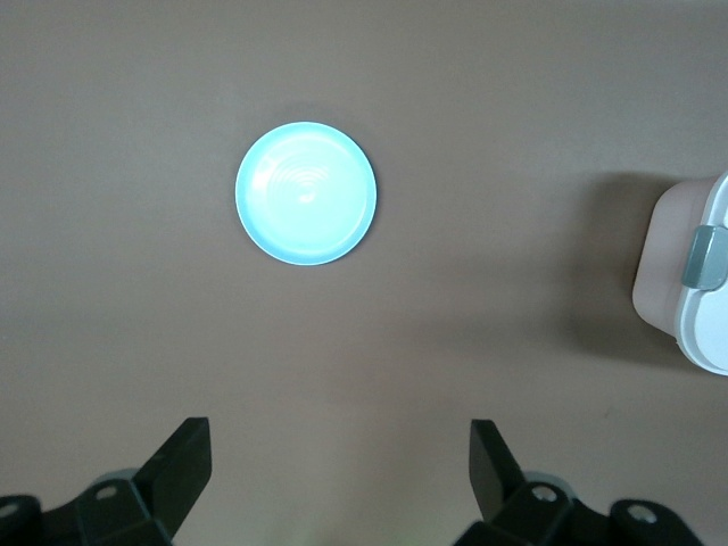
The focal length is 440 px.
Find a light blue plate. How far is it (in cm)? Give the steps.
Position in the image: (306, 192)
Endpoints: (234, 193), (377, 193)
Size in pixels = 377 - 234 = 143 px
True size ≈ 18.8 cm
Depth = focal length × true size / size in pixels = 440 × 18.8 / 143 = 57.8 cm
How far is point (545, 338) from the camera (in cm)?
62.2
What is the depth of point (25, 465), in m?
0.667
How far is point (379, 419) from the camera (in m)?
0.645
